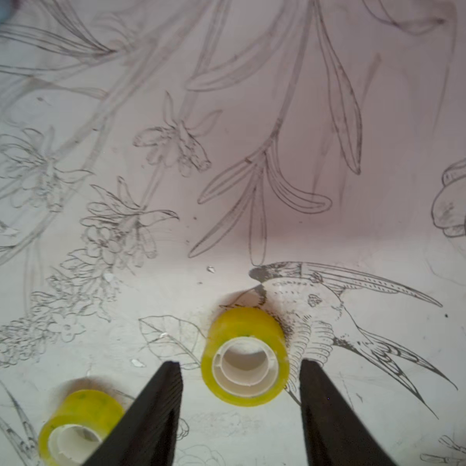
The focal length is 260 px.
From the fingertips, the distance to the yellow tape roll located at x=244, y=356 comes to 6.9 cm.
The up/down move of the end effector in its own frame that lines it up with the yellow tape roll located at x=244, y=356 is 4.9 cm down.
